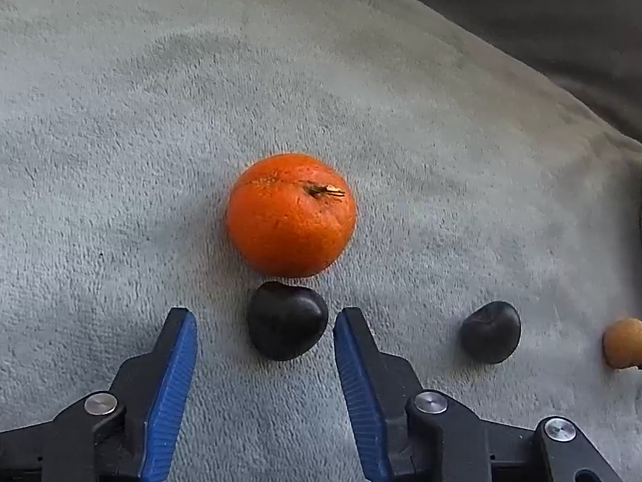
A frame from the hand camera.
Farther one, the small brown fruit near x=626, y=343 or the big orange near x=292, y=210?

the small brown fruit

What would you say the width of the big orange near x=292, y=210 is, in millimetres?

39 mm

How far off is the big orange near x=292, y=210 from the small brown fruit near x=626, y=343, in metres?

0.188 m

